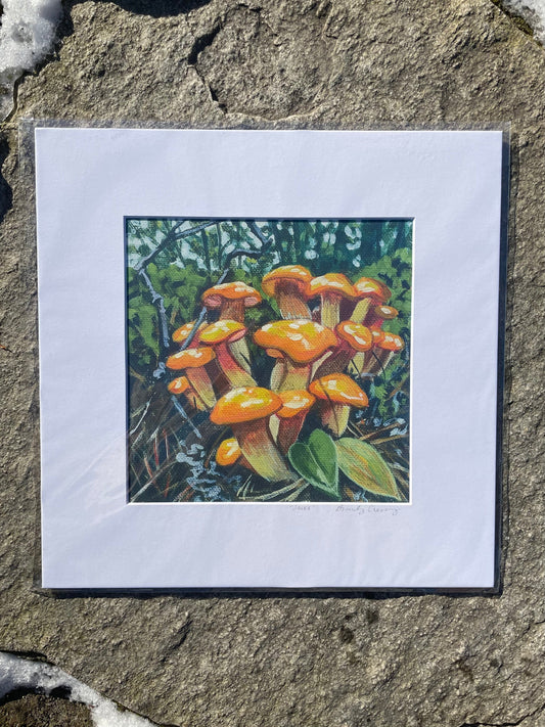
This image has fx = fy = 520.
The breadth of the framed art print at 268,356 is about 32.3 centimeters.
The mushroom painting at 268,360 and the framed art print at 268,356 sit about 0.3 centimeters from each other.
